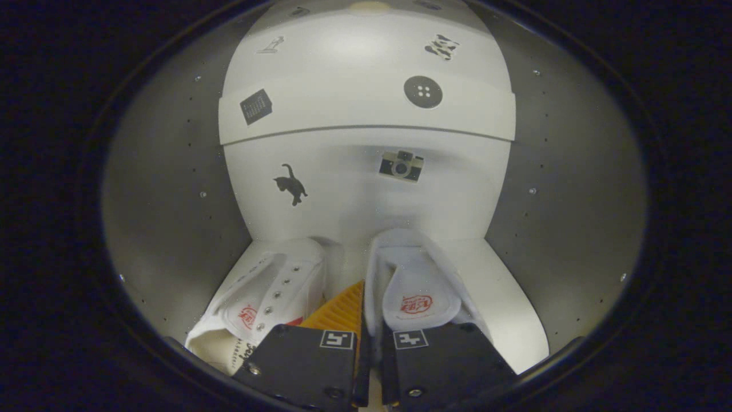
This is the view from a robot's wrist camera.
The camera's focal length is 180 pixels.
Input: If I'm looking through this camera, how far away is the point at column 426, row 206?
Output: 21.0 centimetres
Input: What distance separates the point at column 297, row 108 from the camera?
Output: 15.0 centimetres
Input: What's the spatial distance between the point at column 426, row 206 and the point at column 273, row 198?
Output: 18.5 centimetres
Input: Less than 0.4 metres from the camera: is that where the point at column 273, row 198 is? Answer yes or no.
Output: Yes
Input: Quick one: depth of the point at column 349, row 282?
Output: 17.9 centimetres
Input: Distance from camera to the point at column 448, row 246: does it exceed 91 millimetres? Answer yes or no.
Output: Yes
